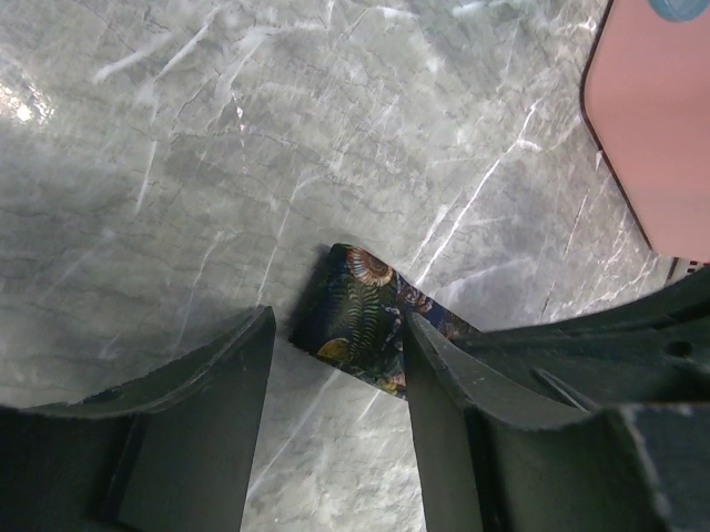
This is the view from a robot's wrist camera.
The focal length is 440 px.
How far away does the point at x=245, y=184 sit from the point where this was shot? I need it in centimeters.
13.9 cm.
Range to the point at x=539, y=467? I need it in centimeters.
Close to 4.8 cm.
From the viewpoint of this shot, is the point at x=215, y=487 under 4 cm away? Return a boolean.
false
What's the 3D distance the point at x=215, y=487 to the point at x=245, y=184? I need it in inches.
I'd say 3.5 in.
